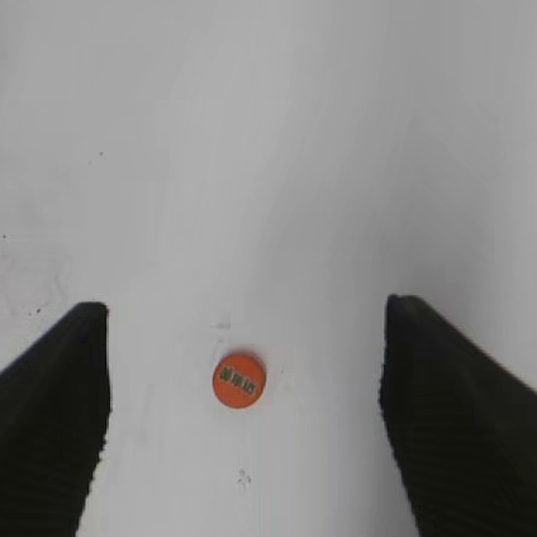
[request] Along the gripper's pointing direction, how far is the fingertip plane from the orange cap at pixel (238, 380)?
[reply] 0.173 metres
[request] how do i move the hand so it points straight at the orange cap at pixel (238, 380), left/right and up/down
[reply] left by 0.002 metres, down by 0.148 metres
